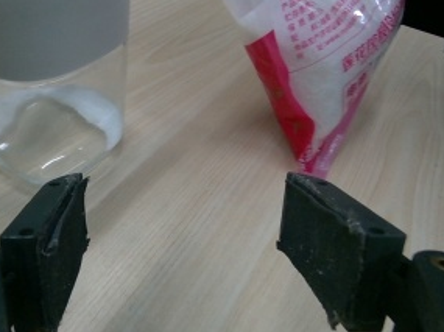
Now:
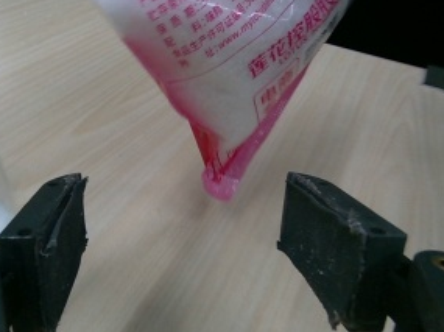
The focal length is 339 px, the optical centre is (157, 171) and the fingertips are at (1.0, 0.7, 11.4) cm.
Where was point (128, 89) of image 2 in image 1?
[193, 29]
